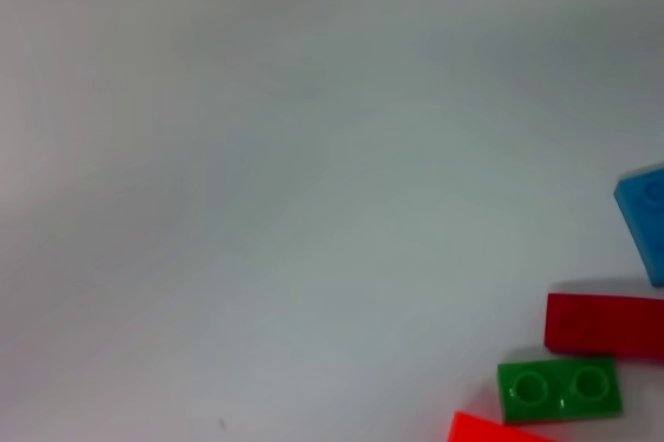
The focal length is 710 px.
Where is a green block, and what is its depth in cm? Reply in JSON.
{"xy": [565, 388], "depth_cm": 19.7}
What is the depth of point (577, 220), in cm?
22.3
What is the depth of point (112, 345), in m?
0.230
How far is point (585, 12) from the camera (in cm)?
24.9
